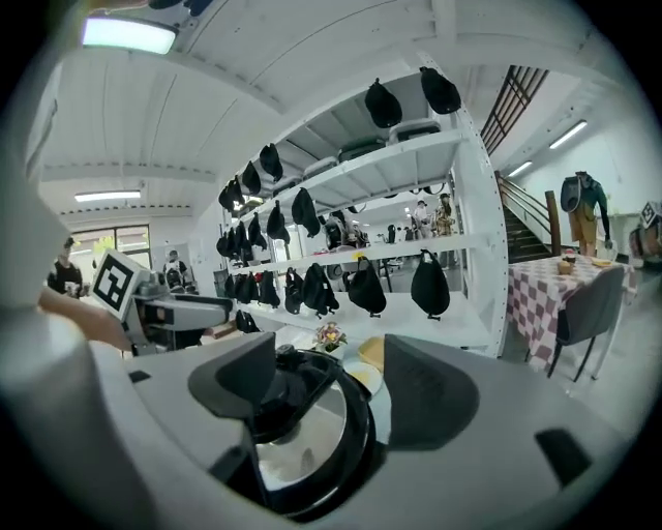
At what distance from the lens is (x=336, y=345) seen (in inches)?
19.72

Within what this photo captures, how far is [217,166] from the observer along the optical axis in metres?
2.212

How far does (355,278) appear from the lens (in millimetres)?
694

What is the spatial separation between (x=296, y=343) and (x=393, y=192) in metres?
1.642

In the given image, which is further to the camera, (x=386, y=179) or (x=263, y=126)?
(x=263, y=126)

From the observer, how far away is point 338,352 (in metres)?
0.508

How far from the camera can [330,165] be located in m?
0.935

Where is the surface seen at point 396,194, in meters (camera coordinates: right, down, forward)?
(0.519, -0.517, 1.101)

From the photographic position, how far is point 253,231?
1004 mm

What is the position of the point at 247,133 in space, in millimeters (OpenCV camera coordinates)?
(-1113, -1741, 1626)

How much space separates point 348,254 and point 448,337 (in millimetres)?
580

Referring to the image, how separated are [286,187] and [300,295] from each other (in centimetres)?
82.6

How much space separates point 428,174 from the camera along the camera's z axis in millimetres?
831

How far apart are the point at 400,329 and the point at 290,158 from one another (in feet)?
4.655

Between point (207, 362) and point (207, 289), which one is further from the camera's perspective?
point (207, 289)

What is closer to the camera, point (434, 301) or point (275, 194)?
point (434, 301)

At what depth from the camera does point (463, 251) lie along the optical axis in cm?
88.6

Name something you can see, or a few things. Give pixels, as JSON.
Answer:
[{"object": "cooker", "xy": [309, 445]}]
